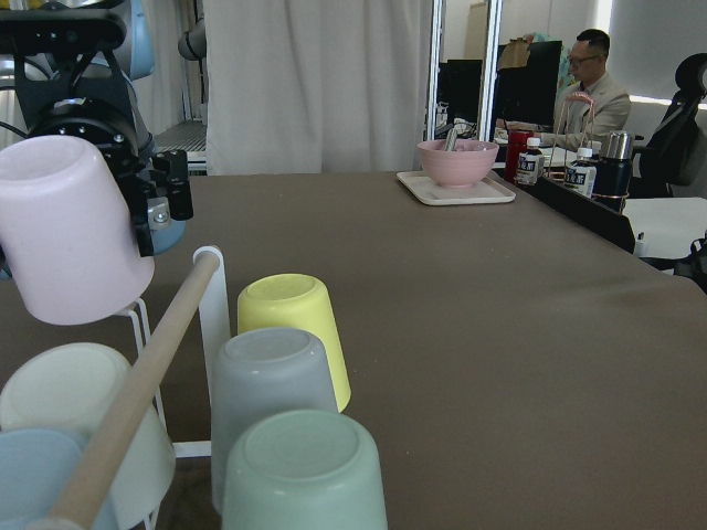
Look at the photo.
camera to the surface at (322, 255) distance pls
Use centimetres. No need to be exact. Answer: 83
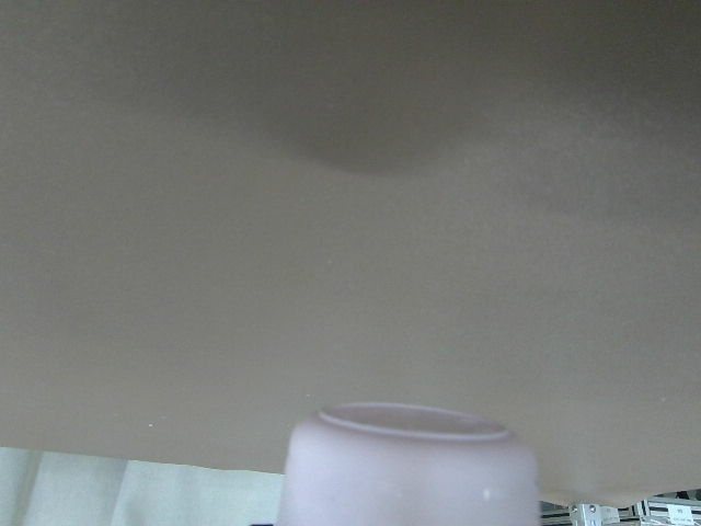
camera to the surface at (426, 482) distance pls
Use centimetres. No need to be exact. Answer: 9
